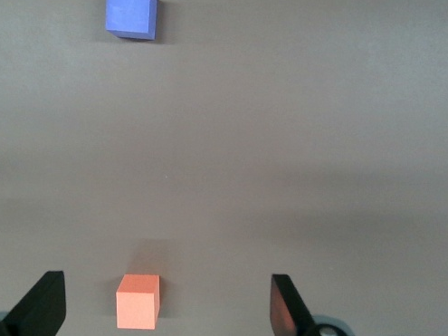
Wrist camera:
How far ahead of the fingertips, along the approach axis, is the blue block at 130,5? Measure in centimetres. around 33.4cm
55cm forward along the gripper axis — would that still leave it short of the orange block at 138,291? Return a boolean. false
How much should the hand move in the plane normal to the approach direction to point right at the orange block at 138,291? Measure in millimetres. left by 72mm / down by 200mm
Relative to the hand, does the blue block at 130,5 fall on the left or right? left
